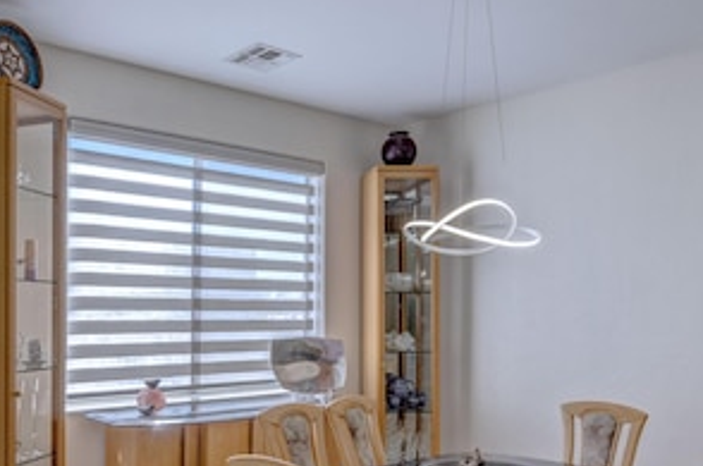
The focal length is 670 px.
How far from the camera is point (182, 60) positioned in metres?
3.48

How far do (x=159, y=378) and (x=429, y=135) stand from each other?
2.52 metres

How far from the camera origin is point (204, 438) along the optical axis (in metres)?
3.16

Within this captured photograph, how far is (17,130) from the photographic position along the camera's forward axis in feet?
8.16

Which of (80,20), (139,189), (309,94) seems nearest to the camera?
(80,20)

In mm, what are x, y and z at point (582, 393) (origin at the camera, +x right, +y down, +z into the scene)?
(1228, 916, 4061)

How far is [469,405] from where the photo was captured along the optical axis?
4501mm

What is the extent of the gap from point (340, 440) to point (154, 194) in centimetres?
164

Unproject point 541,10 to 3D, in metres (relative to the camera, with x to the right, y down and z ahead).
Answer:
(0.75, -0.93, 3.26)

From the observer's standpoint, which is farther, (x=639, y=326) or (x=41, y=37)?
(x=639, y=326)

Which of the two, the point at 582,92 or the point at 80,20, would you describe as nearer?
the point at 80,20

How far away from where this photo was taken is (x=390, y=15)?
10.4 feet

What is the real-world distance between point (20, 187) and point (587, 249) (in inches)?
121

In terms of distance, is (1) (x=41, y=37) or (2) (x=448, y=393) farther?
(2) (x=448, y=393)

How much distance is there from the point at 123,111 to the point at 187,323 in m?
1.21

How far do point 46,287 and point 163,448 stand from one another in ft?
3.19

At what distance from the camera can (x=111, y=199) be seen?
131 inches

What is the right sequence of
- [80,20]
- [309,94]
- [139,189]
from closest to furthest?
[80,20] → [139,189] → [309,94]

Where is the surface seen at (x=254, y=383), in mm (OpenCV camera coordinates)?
(-601, 918, 3967)

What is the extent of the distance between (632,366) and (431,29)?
6.77 feet

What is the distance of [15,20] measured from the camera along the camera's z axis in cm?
285

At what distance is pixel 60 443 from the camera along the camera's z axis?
2.65 meters

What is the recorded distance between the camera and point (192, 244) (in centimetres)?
369
